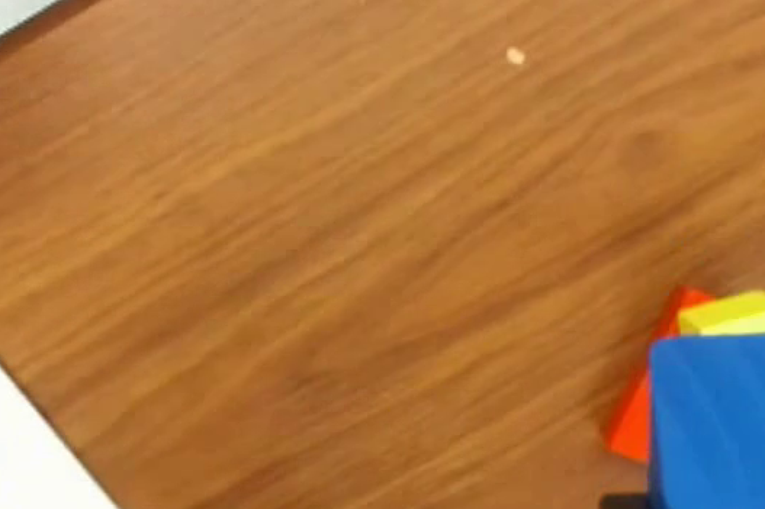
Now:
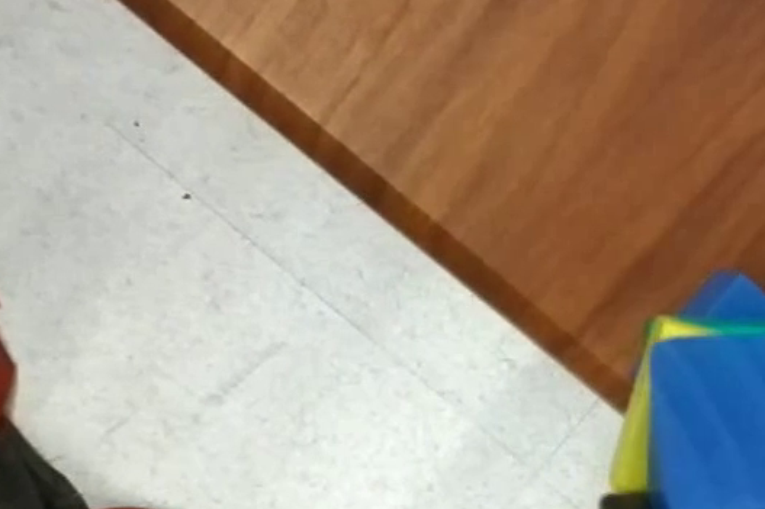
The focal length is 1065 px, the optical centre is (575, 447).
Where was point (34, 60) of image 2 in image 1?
out of view
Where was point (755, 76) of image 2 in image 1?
[301, 424]
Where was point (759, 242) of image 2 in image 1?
out of view
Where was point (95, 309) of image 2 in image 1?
out of view
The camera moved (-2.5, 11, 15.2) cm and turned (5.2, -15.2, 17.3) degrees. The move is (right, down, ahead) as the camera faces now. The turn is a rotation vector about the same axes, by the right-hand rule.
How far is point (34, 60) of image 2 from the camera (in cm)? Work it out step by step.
Same point in image 1: out of view, so can't triangulate
Estimated depth ≈ 90.0 cm
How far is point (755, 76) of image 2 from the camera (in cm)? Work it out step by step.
Same point in image 1: (301, 424)
Lens distortion: small
Without the rotation = (301, 424) rotated by (-5.2, 15.2, -17.3) degrees = (605, 558)
Shift in y = 558 - 76 = 482 px
Pixels from centre = 558 - 447 = 111 px
Depth = (focal length · move down - pixels from centre · move ahead) / shift = (1065 · 11 - 111 · 15.2) / 482 = (11715 - 1687.2) / 482 = 10027.8 / 482 = 20.8 cm
